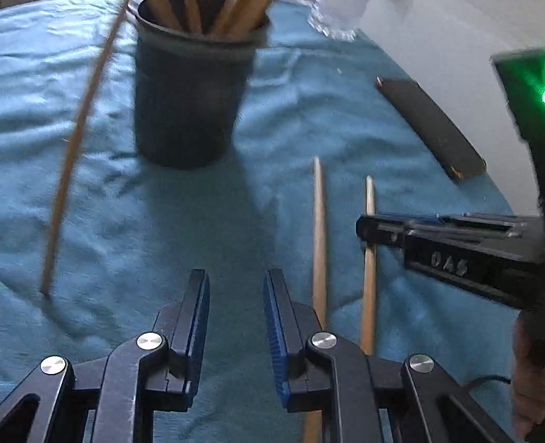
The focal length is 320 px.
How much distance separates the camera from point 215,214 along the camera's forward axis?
0.653 ft

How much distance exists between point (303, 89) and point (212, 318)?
242 millimetres

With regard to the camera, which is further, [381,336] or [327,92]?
[327,92]

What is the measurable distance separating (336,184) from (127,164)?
6.06 inches

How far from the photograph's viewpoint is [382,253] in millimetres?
219

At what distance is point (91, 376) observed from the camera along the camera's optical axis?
0.064 m

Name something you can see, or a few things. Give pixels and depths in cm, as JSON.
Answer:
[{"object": "longer stick", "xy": [319, 240], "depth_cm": 20.7}]

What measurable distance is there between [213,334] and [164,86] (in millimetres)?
135

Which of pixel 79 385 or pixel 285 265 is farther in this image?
pixel 285 265

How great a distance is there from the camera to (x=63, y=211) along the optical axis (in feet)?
0.449

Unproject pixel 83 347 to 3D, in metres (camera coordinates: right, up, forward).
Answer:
(-0.093, -0.066, 0.132)

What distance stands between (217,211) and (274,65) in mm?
201

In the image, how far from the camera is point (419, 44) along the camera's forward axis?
1.654 feet

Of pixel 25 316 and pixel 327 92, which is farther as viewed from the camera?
pixel 327 92

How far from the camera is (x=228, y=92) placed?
0.170m

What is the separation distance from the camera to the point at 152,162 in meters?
0.206

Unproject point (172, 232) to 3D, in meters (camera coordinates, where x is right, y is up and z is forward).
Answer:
(-0.059, -0.007, 0.183)

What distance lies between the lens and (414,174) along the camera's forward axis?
11.11 inches
